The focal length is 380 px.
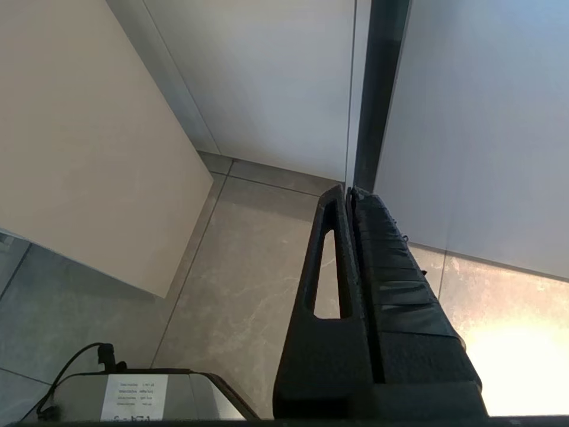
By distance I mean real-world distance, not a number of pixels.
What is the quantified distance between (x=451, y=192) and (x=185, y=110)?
53.9 cm

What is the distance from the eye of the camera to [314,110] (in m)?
0.658

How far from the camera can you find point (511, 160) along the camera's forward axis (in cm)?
48.4

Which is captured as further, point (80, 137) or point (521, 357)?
point (521, 357)

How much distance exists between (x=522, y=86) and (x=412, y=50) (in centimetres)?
12.0

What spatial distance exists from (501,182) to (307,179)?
0.499m

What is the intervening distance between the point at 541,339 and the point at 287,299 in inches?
22.65

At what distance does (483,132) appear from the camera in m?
0.452

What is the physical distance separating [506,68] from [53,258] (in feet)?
3.377

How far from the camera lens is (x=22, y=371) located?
0.903 meters

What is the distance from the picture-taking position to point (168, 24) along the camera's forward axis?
1.902ft

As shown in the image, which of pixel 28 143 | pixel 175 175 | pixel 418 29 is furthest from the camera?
pixel 175 175

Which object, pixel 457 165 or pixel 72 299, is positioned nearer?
pixel 457 165

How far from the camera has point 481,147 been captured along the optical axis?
48.0 centimetres

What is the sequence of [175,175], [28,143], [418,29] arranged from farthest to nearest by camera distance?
[175,175] > [28,143] > [418,29]

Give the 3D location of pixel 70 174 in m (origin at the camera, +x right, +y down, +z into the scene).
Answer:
(-0.279, -0.052, 0.528)

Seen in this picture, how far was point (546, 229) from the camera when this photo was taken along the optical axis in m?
0.624

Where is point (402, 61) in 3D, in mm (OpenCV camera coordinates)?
(124, -160, 392)

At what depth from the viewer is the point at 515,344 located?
2.619ft

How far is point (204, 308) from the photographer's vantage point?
88.9cm

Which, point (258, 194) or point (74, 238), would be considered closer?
point (74, 238)

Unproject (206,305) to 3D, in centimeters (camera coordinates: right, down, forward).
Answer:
(-17.5, 21.0, 89.1)

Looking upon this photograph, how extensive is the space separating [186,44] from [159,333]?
0.616m
